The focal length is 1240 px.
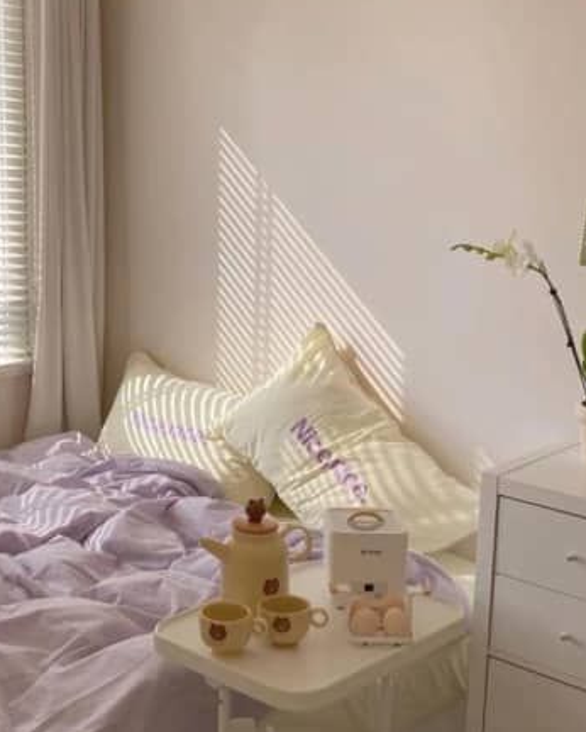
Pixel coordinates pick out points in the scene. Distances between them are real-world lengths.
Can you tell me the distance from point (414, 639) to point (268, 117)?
1.78 metres

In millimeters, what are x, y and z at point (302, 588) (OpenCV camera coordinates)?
(15, 404, 2275)

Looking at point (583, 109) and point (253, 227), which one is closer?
point (583, 109)

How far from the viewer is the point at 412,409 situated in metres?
3.27

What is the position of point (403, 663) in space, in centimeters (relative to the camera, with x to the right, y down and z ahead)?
(18, 49, 210)

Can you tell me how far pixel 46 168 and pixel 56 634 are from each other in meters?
1.70

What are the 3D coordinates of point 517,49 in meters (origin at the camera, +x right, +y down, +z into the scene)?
(0.52, -0.74, 2.96)

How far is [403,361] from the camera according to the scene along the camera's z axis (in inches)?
129

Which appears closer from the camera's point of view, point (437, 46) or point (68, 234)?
point (437, 46)

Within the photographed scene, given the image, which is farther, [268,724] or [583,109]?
[583,109]

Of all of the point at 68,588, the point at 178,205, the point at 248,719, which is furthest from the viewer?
the point at 178,205

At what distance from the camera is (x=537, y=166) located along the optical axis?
2.97 m

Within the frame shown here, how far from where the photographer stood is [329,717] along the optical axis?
8.17 ft

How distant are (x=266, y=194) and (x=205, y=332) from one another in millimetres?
483

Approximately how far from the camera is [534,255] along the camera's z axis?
2.97 meters

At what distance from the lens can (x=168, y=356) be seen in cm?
384

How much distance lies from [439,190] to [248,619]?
58.5 inches

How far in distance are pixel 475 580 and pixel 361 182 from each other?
111cm

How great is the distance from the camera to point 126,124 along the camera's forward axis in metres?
3.82

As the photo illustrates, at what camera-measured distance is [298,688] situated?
1.91 metres

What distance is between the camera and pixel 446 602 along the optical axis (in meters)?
2.50

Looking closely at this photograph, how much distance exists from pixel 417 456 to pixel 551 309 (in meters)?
0.49

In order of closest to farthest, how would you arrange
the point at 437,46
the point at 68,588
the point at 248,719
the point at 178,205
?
the point at 248,719, the point at 68,588, the point at 437,46, the point at 178,205
